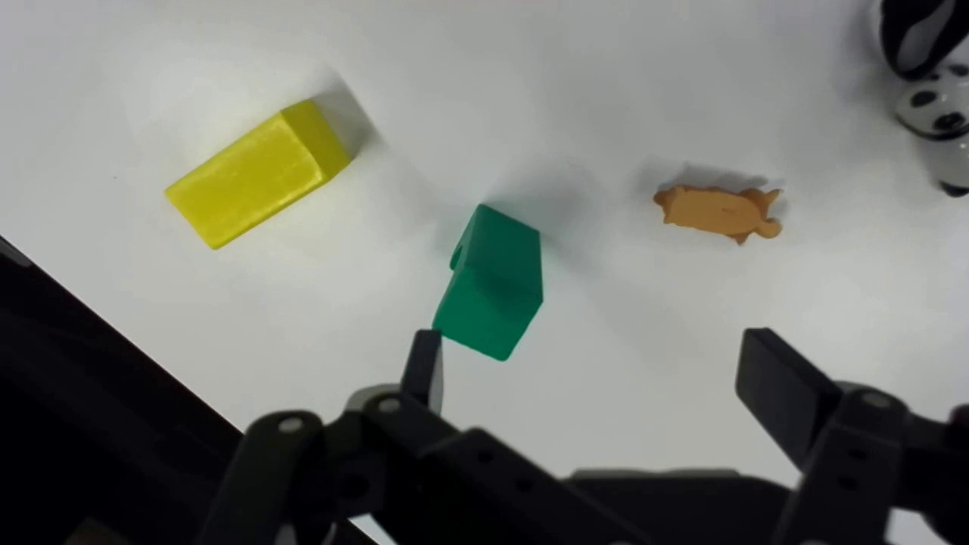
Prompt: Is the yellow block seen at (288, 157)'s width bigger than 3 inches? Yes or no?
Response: no

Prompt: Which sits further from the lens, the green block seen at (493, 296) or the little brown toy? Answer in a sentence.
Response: Depth comparison of the little brown toy and the green block seen at (493, 296): the farther is the little brown toy.

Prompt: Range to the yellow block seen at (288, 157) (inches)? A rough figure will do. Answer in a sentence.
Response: The z-distance from the camera to the yellow block seen at (288, 157) is 8 inches.

